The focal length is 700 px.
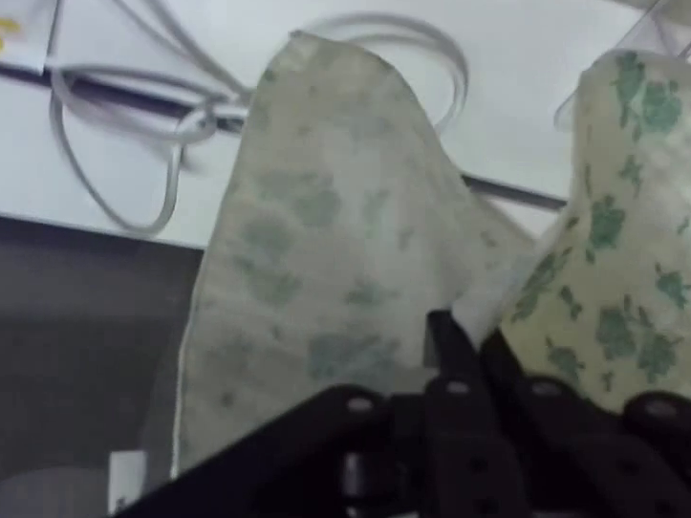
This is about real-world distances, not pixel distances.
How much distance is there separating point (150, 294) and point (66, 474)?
176 millimetres

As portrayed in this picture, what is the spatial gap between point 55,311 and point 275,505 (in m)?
0.551

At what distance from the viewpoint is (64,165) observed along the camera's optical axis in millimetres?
541

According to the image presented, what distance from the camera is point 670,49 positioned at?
457 mm

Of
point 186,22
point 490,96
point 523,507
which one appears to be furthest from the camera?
point 490,96

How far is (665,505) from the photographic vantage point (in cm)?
8.9

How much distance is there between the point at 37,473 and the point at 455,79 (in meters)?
0.433

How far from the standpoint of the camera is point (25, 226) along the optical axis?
0.609 m

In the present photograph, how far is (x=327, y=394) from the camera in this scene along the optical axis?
0.122 meters

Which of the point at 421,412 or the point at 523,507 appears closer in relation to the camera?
the point at 523,507

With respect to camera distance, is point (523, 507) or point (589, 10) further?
point (589, 10)

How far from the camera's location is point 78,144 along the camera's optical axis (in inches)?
20.63

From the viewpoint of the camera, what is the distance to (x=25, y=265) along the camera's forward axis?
597 mm

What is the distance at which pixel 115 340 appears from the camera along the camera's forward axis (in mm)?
612

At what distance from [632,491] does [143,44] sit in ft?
1.409

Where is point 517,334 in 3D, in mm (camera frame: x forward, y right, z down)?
(175, 43, 19)

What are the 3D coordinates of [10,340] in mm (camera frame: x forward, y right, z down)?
(565, -272, 67)

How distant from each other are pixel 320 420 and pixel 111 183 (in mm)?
494

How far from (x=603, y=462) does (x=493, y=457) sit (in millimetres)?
15

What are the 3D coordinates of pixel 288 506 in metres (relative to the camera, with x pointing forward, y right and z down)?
(0.100, -0.008, 0.036)

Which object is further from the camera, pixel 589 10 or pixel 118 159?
pixel 118 159

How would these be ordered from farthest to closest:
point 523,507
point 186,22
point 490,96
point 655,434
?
point 490,96 > point 186,22 > point 655,434 > point 523,507

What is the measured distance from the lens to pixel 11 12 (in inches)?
16.36
